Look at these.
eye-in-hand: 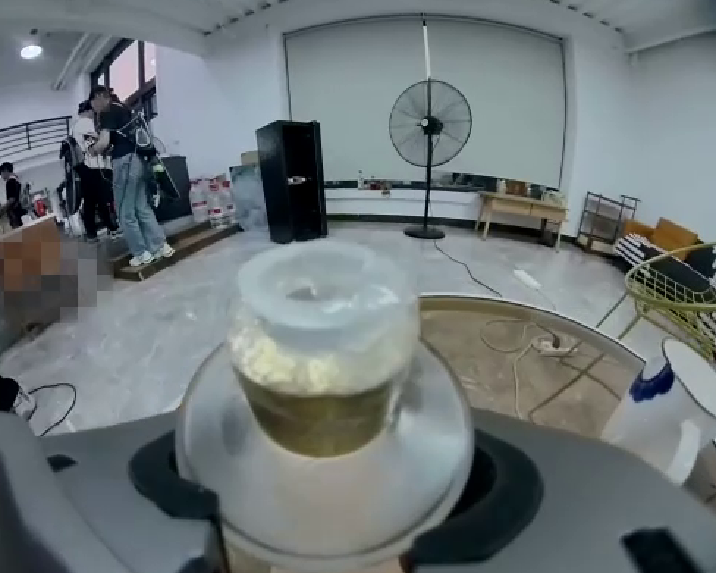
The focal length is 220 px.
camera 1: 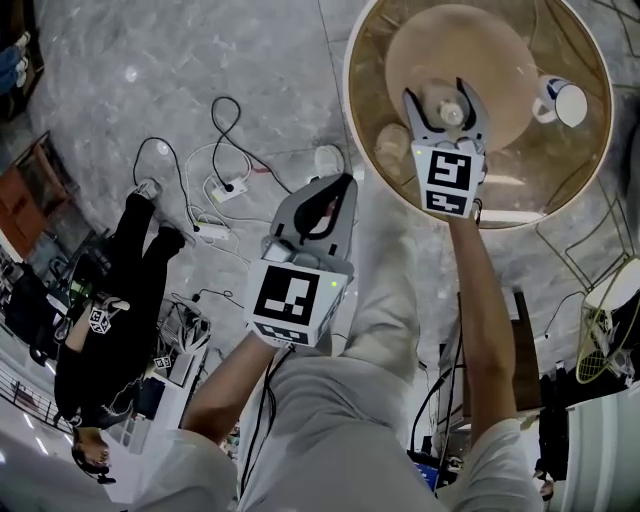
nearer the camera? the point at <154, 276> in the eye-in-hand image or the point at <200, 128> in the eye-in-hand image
The point at <154, 276> in the eye-in-hand image is closer to the camera.
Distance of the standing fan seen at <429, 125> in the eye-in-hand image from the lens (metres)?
About 1.79 m.
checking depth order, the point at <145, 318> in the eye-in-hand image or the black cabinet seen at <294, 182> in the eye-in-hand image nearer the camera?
The closer one is the point at <145, 318> in the eye-in-hand image.
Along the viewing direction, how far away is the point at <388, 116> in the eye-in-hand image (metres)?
Around 2.38 m.
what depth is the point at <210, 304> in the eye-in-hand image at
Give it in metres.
That's 1.11 m.
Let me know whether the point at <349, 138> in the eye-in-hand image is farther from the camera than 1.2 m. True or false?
true
